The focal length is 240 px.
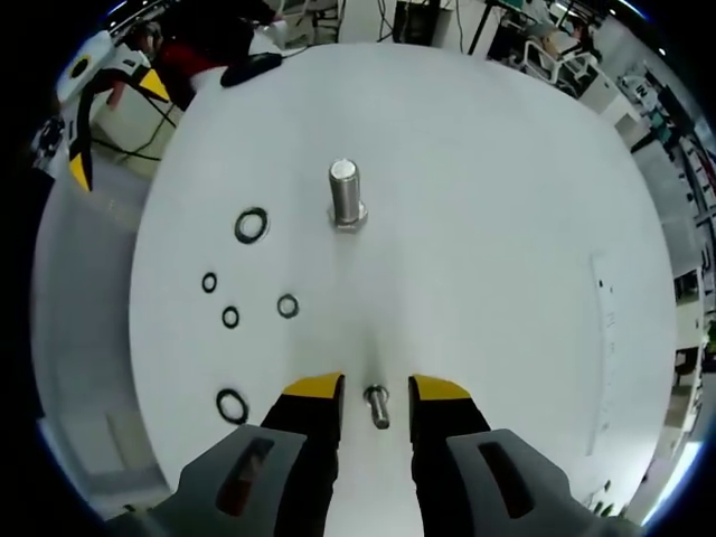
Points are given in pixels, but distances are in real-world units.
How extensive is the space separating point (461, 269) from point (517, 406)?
144mm

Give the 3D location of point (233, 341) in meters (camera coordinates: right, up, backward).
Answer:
(-0.111, -0.057, -0.171)

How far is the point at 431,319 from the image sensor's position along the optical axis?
0.18 m

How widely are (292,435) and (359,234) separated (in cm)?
15.9

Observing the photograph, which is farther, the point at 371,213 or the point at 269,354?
the point at 371,213

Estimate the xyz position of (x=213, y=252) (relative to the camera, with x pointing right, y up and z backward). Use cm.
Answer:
(-14.2, 2.0, -18.7)

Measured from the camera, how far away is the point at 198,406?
0.15m

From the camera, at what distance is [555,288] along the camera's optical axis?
0.625ft

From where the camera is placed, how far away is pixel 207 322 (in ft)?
0.57

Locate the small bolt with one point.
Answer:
(378, 407)

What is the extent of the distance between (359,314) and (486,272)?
0.380 feet

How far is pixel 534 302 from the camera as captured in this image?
187 mm

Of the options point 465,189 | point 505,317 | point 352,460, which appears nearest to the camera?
point 352,460

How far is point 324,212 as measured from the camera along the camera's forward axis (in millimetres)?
198

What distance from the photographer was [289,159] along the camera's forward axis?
0.692 feet

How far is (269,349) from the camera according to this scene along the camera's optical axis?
171 millimetres

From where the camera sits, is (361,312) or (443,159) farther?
(443,159)

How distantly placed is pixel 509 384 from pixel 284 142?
32.6 cm
